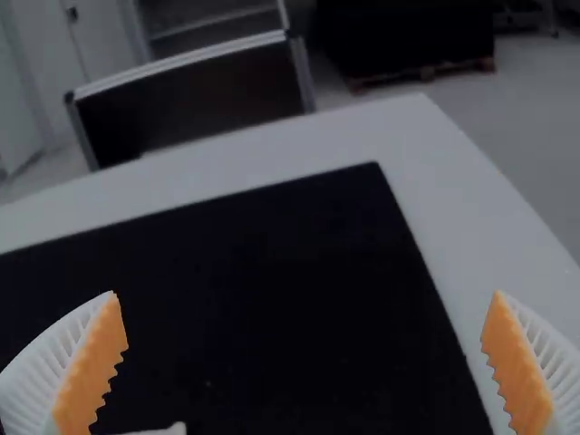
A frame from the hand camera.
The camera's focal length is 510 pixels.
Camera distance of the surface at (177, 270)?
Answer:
0.65 meters.
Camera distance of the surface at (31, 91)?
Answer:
3.18 meters.
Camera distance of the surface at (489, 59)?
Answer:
2.82 meters.
